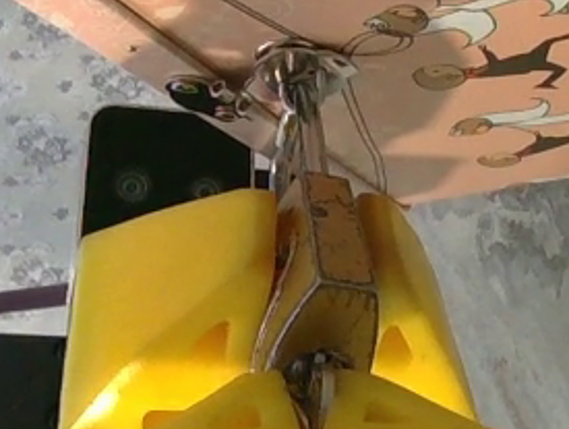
Estimate the real-world distance between the spot at pixel <363, 411> and the spot at pixel <555, 266>. I need it in mm. Answer in JSON.
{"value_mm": 237}
The spot at pixel <174, 139> from the spot at pixel <52, 48>, distance (mm)? Answer in JSON.
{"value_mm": 585}
Which sits further from the lens, the spot at pixel <555, 266> or the spot at pixel <565, 150>? Answer in JSON.
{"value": "spot at pixel <555, 266>"}
Calculate the distance from the spot at pixel <565, 150> to the spot at pixel <75, 419>. I need it in mm. Answer in JSON.
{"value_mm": 140}
Of the spot at pixel <75, 419> and the spot at pixel <52, 48>, which sits deeper in the scene? Answer in JSON.
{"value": "spot at pixel <52, 48>"}
Checking: how far is the spot at pixel <174, 139> from my camera right now (mm)? Answer in JSON.
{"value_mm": 201}
Is the spot at pixel <363, 411> out past 140 mm from the camera? Answer in JSON.
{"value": false}
Distance of the spot at pixel <286, 50> from the lens (mm)? Answer in JSON.
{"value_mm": 135}
